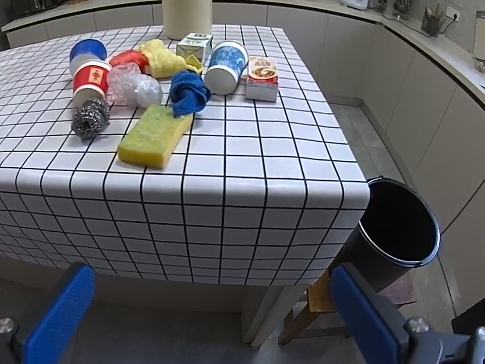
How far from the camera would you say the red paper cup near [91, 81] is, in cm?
Depth: 39.0 centimetres.

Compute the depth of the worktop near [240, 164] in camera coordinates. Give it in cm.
Approximately 33.1 centimetres.

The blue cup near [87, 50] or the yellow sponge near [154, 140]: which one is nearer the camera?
The yellow sponge, by the look of it.

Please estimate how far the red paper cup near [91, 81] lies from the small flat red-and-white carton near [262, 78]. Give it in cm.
About 27.2 centimetres apart.

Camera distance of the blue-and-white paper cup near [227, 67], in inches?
Somewhere near 16.2 inches.

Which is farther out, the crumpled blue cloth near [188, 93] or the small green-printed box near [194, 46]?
The small green-printed box is further away.

